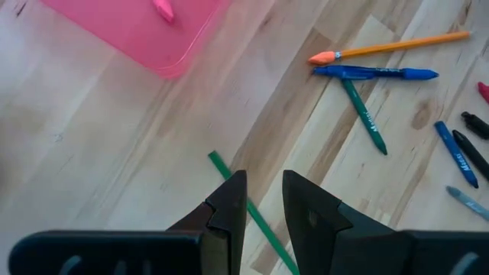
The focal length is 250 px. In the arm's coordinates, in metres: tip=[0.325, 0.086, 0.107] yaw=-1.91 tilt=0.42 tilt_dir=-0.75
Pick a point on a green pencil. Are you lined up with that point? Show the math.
Green pencil: pixel (254, 215)
Spot straight below the gripper: (235, 164)
Error right in the image ≈ 0.018 m
Error up in the image ≈ -0.049 m
Image right, in the arm's axes = (cos(yaw), sin(yaw)) = (cos(-1.91), sin(-1.91)) = (-0.333, -0.943)
Image up, in the arm's axes = (-sin(yaw), cos(yaw)) = (0.943, -0.333)
Move = error right × image right + error up × image up = 0.018 × (-0.333, -0.943) + (-0.049) × (0.943, -0.333) = (-0.052, -0.001) m
Goal = tip + move = (0.325, 0.086) + (-0.052, -0.001) = (0.273, 0.085) m
Length of the move = √((-0.052)² + (-0.001)²) = 0.052 m
Lined up (within 0.02 m)? 0.052 ≥ 0.02, so no
